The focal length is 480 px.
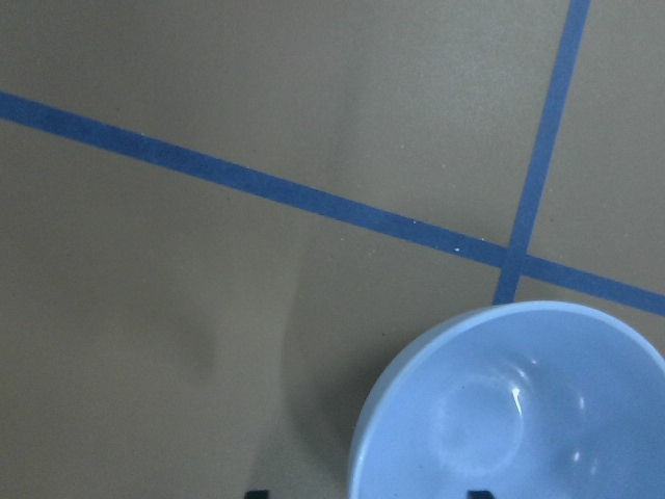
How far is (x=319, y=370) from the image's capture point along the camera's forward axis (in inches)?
8.34

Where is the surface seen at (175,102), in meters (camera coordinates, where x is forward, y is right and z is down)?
(0.197, -0.064, -0.061)

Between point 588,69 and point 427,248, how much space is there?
11.6 centimetres

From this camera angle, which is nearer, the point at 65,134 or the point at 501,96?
the point at 65,134

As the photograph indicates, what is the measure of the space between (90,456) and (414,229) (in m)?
0.166

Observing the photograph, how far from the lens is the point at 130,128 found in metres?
0.195

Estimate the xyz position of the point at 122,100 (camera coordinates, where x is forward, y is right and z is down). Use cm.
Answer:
(19.4, -8.5, -6.1)

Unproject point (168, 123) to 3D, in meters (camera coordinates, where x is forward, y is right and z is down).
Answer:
(0.197, -0.067, -0.052)

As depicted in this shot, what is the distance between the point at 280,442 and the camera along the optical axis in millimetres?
210

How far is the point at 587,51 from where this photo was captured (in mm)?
226

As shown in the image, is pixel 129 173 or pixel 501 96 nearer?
pixel 129 173

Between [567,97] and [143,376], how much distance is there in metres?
0.227

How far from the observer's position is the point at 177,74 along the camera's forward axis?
197 mm

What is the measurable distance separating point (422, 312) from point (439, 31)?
0.125 meters

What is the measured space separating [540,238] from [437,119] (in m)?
0.074

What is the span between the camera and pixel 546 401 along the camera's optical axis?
210 mm

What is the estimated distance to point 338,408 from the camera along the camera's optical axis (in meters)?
0.214

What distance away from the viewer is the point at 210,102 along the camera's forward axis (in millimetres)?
199

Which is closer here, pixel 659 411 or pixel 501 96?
pixel 659 411

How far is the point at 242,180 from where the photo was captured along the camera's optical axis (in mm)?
203

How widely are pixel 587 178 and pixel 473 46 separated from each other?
8.3 cm
